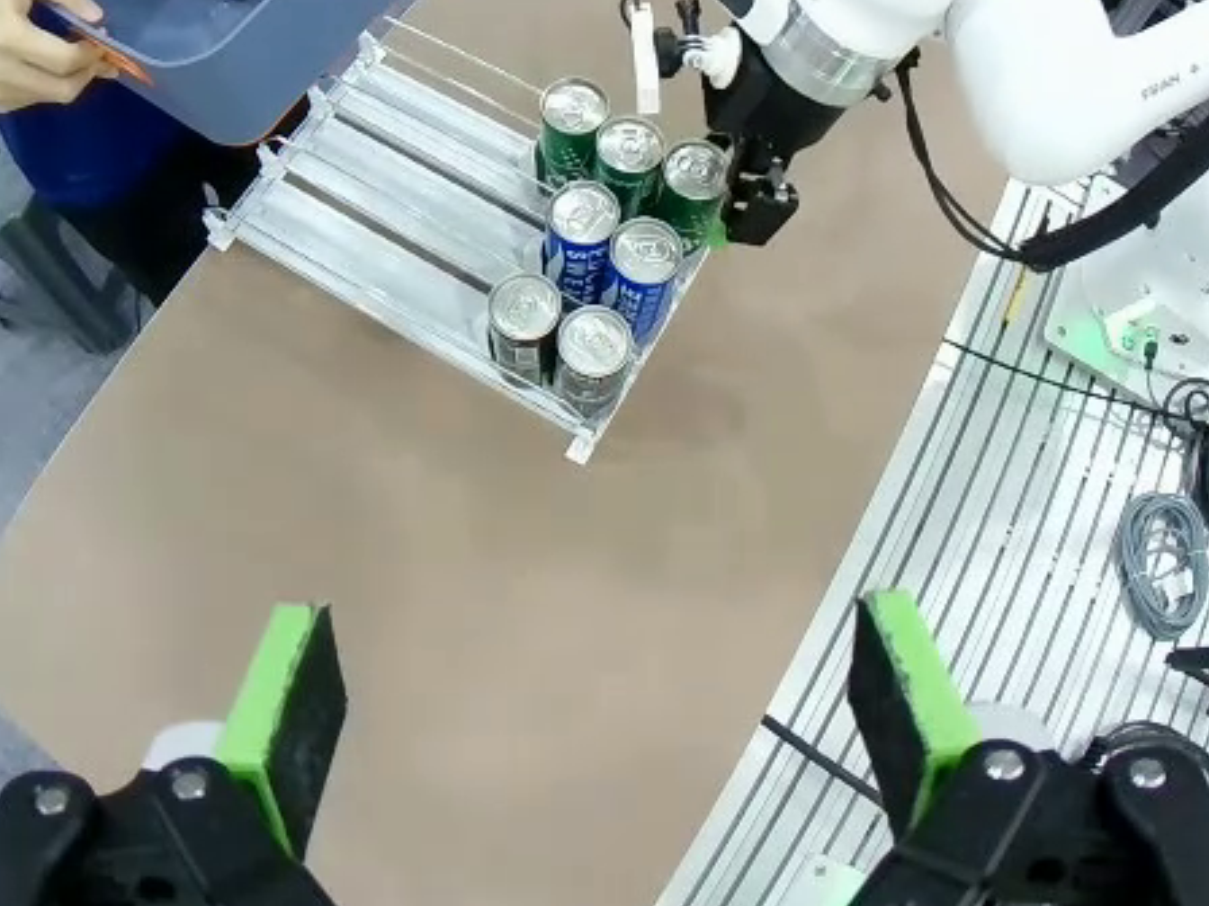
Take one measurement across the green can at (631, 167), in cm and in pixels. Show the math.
Real size ~ 4.7 cm
Edges: (594, 165), (659, 170)
Size in pixels = sqrt((659 - 594)**2 + (170 - 165)**2) = 65 px
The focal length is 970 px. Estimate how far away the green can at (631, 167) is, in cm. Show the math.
Depth = focal length * real size / size in pixels = 970 * 4.7 / 65 = 70.1 cm
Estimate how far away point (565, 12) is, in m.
0.923
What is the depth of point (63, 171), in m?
0.839
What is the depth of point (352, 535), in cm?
72.2
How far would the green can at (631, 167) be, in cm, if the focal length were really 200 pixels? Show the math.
Depth = focal length * real size / size in pixels = 200 * 4.7 / 65 = 14.5 cm
